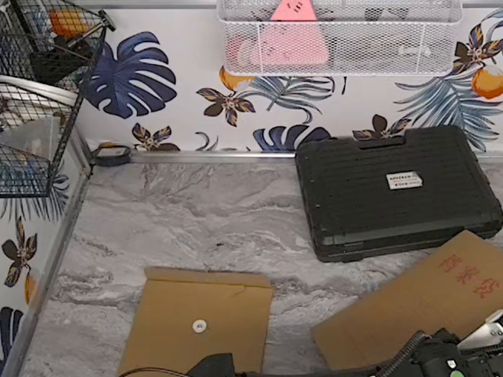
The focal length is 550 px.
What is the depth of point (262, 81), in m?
1.136
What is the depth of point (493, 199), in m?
1.072
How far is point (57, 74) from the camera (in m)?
0.943
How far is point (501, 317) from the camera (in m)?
0.699
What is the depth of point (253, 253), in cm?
108.1
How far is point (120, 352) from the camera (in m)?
0.946
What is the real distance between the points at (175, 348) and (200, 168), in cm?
43.2
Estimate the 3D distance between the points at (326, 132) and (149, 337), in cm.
58.2
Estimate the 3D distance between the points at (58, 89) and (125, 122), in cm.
37.3
